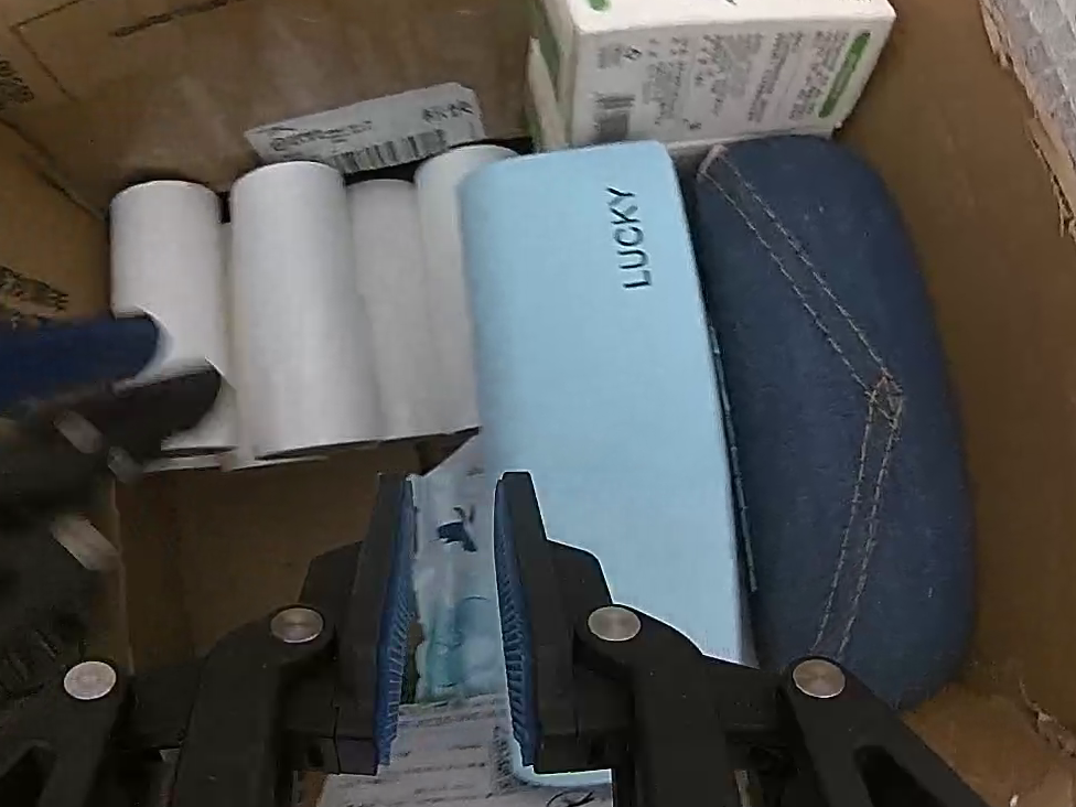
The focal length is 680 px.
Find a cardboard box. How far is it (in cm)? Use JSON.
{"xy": [678, 21], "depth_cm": 13.2}
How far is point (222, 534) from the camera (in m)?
0.270
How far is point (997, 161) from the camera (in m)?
0.112
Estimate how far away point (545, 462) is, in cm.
15.1
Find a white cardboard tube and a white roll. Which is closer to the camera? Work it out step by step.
White cardboard tube: pixel (385, 205), depth ≈ 25.0 cm
White roll: pixel (305, 364), depth ≈ 22.3 cm
Comparison: 22.3 < 25.0
Answer: white roll
